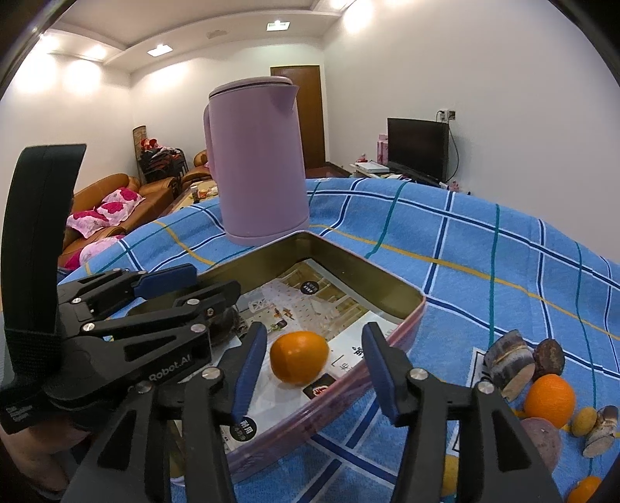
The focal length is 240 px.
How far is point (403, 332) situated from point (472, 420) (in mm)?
90

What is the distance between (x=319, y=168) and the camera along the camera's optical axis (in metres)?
4.179

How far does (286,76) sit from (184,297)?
14.867 feet

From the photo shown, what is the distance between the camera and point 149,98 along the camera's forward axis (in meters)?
2.644

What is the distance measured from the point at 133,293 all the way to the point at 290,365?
0.120 meters

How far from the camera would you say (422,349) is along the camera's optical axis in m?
0.168

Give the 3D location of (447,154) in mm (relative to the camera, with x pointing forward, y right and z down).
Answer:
(1327, 940, -781)

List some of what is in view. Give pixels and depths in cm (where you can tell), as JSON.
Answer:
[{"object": "orange", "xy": [587, 490]}, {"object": "dark fruit", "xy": [225, 329], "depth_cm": 17.7}]

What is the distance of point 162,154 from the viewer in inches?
114.83

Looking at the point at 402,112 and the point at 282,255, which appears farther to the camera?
the point at 402,112

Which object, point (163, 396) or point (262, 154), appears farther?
point (262, 154)

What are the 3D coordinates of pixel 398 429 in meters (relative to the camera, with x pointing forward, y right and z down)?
(0.119, 0.055, 0.104)

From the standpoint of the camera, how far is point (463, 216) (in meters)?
0.274

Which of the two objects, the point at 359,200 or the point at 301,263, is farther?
the point at 359,200

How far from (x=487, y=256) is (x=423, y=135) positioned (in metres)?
1.679

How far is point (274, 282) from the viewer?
249 millimetres

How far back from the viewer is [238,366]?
80mm

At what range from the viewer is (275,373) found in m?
0.142
